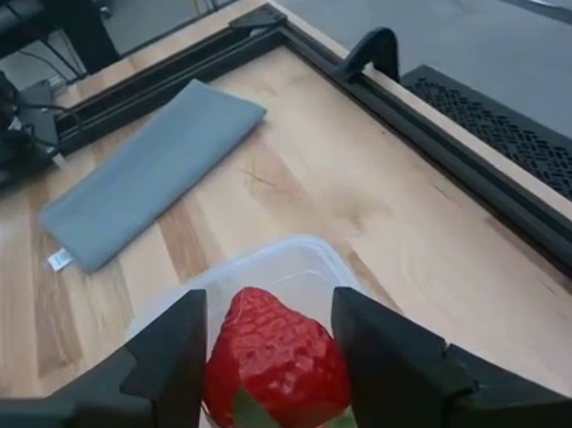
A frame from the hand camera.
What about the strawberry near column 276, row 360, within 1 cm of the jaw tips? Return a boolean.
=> false
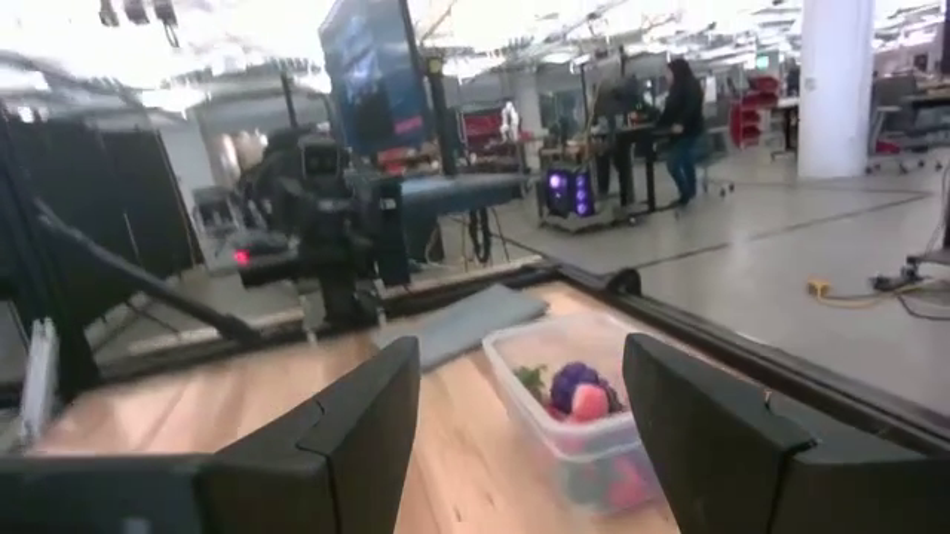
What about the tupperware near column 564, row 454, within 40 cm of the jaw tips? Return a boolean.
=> true
